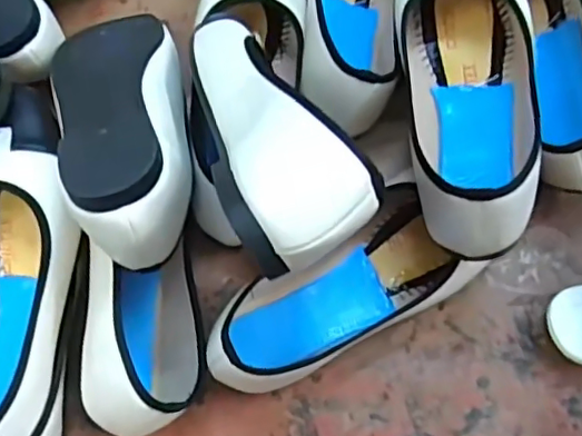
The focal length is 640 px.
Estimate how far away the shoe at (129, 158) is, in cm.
40.1
